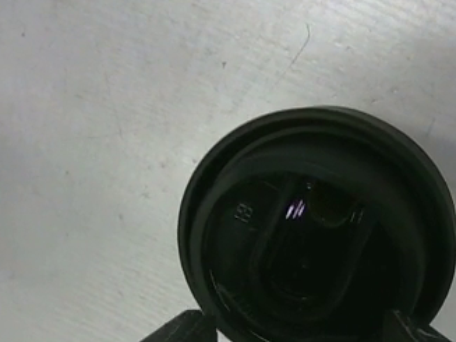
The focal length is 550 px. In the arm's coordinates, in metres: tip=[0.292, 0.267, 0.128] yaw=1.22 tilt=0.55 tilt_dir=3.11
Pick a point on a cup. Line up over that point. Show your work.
Cup: pixel (317, 219)
Spot straight below the gripper: (299, 269)
Error right in the image: about 0.006 m
Error up in the image: about 0.017 m
Image right, in the arm's axes = (cos(yaw), sin(yaw)) = (cos(1.22), sin(1.22)) = (0.344, 0.939)
Image up, in the arm's axes = (-sin(yaw), cos(yaw)) = (-0.939, 0.344)
Move = error right * image right + error up * image up = 0.006 * (0.344, 0.939) + 0.017 * (-0.939, 0.344) = (-0.014, 0.011) m
Target = tip + move = (0.292, 0.267) + (-0.014, 0.011) = (0.278, 0.278) m
Distance to move = sqrt((-0.014)^2 + 0.011^2) = 0.018 m
Lined up already (within 0.02 m)? 0.018 < 0.02, so yes
